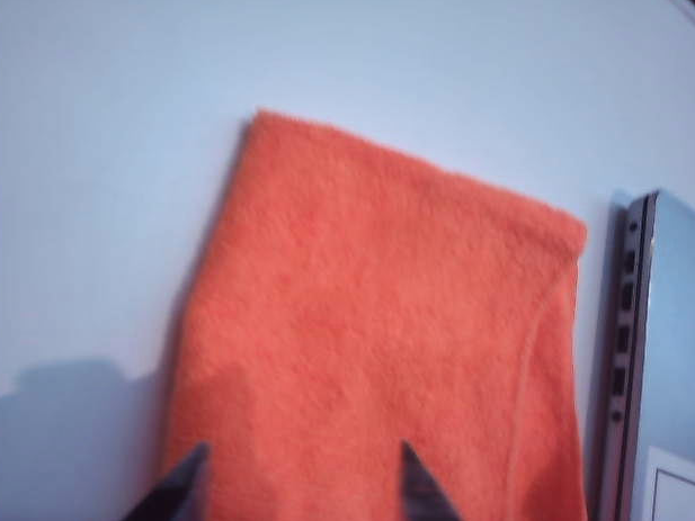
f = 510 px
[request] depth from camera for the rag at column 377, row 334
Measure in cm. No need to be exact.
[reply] 18 cm from the camera.
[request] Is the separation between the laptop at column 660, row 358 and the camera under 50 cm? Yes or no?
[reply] Yes
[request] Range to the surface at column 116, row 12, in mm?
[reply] It's roughly 174 mm from the lens.
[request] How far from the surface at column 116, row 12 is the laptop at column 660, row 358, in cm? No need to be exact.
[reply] approx 26 cm
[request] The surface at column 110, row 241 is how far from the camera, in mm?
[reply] About 158 mm from the camera.
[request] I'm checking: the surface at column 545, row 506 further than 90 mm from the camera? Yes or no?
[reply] Yes
